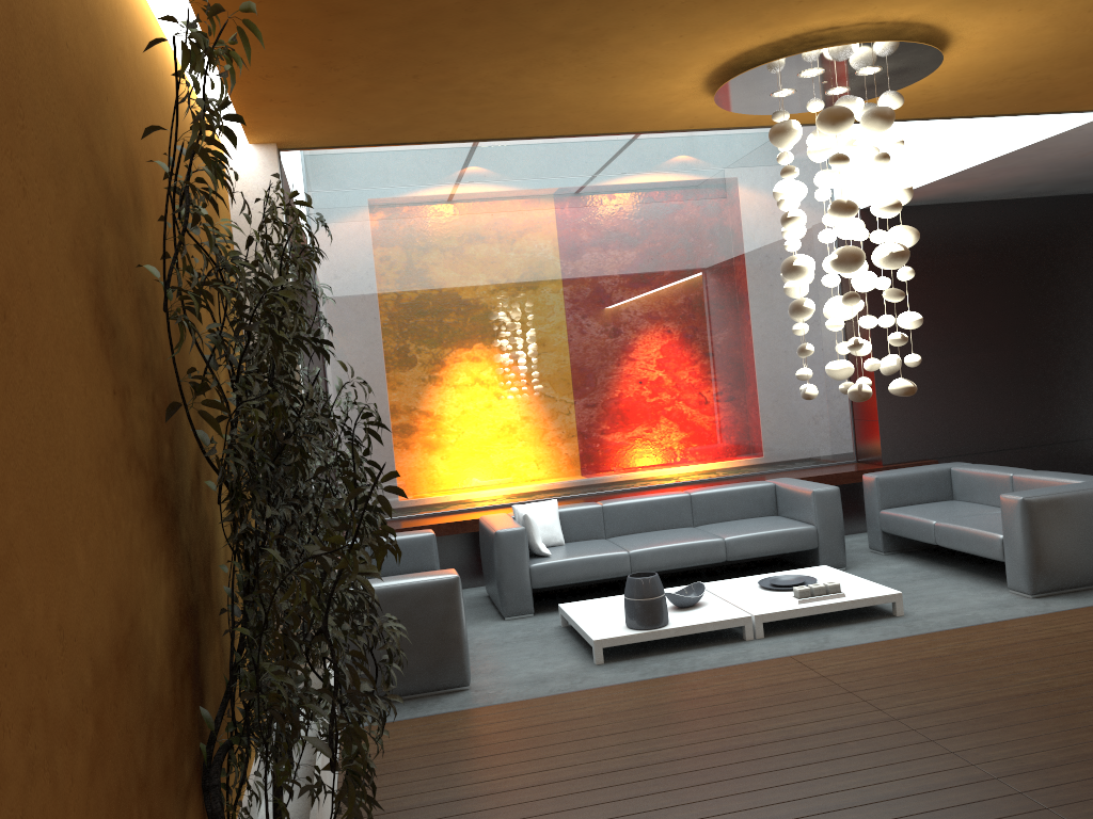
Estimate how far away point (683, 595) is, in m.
6.096
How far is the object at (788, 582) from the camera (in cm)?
645.6
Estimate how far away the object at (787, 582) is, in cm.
645.7
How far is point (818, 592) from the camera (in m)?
5.965
